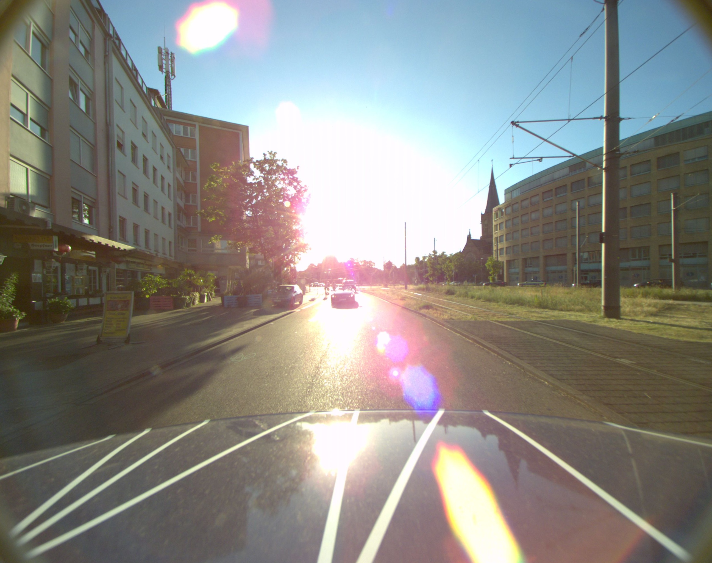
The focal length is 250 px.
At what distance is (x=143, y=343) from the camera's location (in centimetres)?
748

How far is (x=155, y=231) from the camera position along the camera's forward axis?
2185 centimetres

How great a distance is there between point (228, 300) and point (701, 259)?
64.0 m

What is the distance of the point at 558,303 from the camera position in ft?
41.1

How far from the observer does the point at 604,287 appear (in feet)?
28.9

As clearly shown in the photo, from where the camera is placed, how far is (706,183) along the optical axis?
3681 centimetres

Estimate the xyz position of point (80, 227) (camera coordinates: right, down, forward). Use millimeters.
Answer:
(-13901, -2840, 12550)

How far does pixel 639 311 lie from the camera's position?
11463 mm

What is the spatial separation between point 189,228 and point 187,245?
2248 millimetres

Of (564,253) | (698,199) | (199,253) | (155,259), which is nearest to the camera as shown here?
(155,259)

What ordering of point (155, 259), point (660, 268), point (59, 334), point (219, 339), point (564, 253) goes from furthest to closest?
point (564, 253) > point (660, 268) > point (155, 259) > point (59, 334) > point (219, 339)

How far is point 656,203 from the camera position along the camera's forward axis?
4050 cm

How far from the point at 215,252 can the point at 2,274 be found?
78.2 ft

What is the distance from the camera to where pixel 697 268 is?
3818cm

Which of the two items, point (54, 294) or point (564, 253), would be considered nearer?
point (54, 294)

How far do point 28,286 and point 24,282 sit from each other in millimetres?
185

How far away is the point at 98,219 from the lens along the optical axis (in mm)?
13903

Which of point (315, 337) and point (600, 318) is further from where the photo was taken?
point (600, 318)

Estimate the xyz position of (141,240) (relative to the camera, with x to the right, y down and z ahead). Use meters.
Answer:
(-16.49, -3.29, 19.08)

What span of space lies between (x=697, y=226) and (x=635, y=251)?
6.96 metres

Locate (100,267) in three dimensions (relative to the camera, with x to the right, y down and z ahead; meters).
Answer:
(-14.29, -0.96, 13.88)

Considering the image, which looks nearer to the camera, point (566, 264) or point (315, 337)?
point (315, 337)

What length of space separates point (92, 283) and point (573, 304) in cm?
2627
